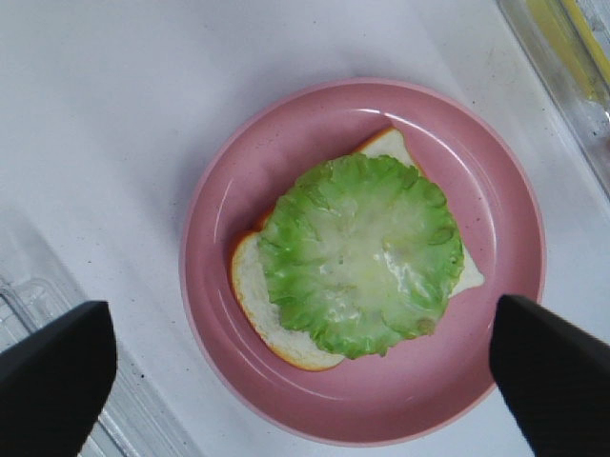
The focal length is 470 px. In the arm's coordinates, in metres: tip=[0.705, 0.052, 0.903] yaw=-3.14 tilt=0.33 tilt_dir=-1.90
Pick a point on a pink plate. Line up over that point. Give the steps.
Pink plate: pixel (205, 219)
Spot straight below the gripper: (269, 252)
Offset right in the picture ≈ -0.036 m
Offset up in the picture ≈ 0.017 m
Picture right, in the arm's axes = (cos(yaw), sin(yaw)) = (cos(-3.14), sin(-3.14)) = (-1.000, -0.002)
Picture up, in the arm's axes = (-sin(yaw), cos(yaw)) = (0.002, -1.000)
Move = offset right × picture right + offset up × picture up = -0.036 × (-1.000, -0.002) + 0.017 × (0.002, -1.000) = (0.036, -0.017) m
Goal = tip + move = (0.705, 0.052) + (0.036, -0.017) = (0.741, 0.035) m
Length of the move = √(0.036² + (-0.017)²) = 0.040 m
Already lined up (within 0.02 m)? 0.040 ≥ 0.02, so no
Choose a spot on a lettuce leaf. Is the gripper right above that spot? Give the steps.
Lettuce leaf: pixel (361, 253)
Spot straight below the gripper: (269, 252)
Offset right in the picture ≈ 0.053 m
Offset up in the picture ≈ 0.000 m
Picture right, in the arm's axes = (cos(yaw), sin(yaw)) = (cos(-3.14), sin(-3.14)) = (-1.000, -0.002)
Picture up, in the arm's axes = (-sin(yaw), cos(yaw)) = (0.002, -1.000)
Move = offset right × picture right + offset up × picture up = 0.053 × (-1.000, -0.002) + 0.000 × (0.002, -1.000) = (-0.053, 0.000) m
Goal = tip + move = (0.705, 0.052) + (-0.053, 0.000) = (0.652, 0.052) m
Length of the move = √((-0.053)² + 0.000²) = 0.053 m
Lined up (within 0.02 m)? 0.053 ≥ 0.02, so no
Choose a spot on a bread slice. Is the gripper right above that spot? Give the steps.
Bread slice: pixel (250, 287)
Spot straight below the gripper: (269, 252)
Offset right in the picture ≈ -0.010 m
Offset up in the picture ≈ -0.020 m
Picture right, in the arm's axes = (cos(yaw), sin(yaw)) = (cos(-3.14), sin(-3.14)) = (-1.000, -0.002)
Picture up, in the arm's axes = (-sin(yaw), cos(yaw)) = (0.002, -1.000)
Move = offset right × picture right + offset up × picture up = -0.010 × (-1.000, -0.002) + (-0.020) × (0.002, -1.000) = (0.010, 0.020) m
Goal = tip + move = (0.705, 0.052) + (0.010, 0.020) = (0.715, 0.072) m
Length of the move = √(0.010² + 0.020²) = 0.022 m
Lined up (within 0.02 m)? 0.022 ≥ 0.02, so no
